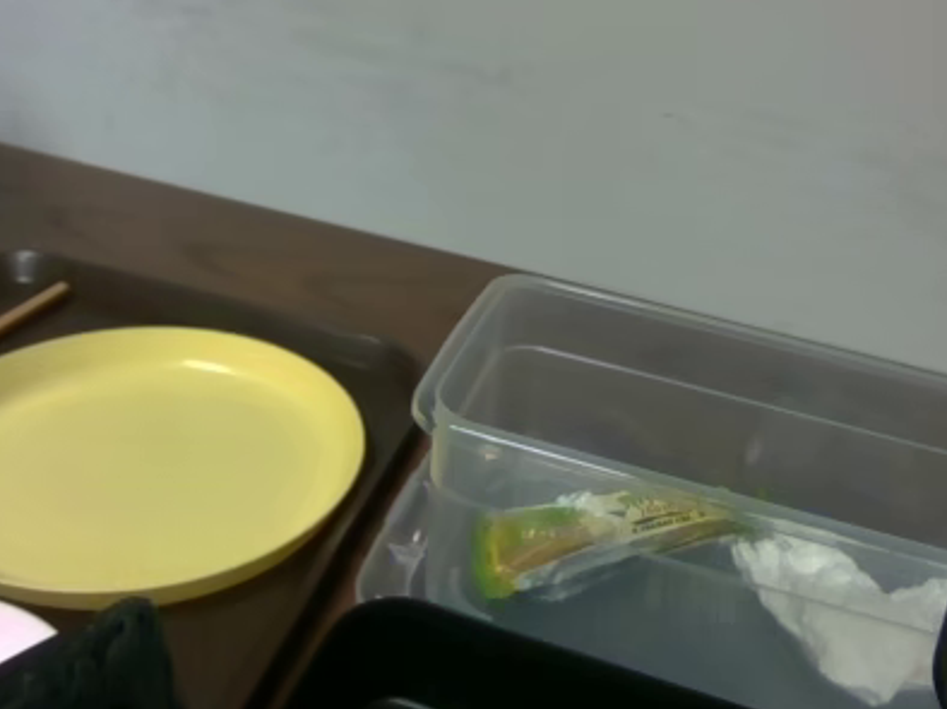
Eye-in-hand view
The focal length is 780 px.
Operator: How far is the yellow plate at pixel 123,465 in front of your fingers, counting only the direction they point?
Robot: about 22.4 centimetres
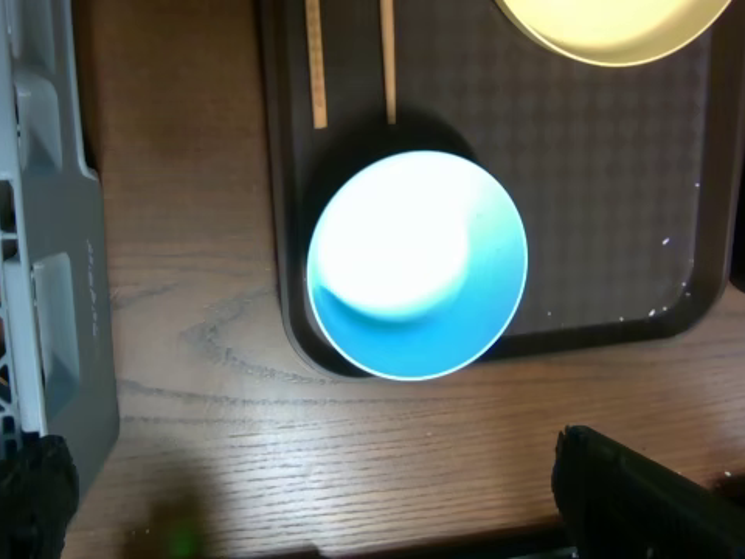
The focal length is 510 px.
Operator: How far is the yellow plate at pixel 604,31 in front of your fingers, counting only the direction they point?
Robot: about 26.6 centimetres
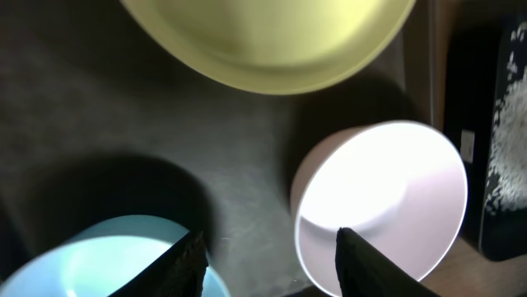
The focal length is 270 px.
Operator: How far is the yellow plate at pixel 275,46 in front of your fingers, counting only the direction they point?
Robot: about 11.0 centimetres
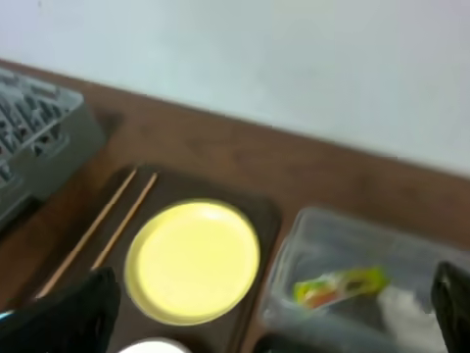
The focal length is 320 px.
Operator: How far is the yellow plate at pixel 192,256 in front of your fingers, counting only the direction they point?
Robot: about 30.7 centimetres
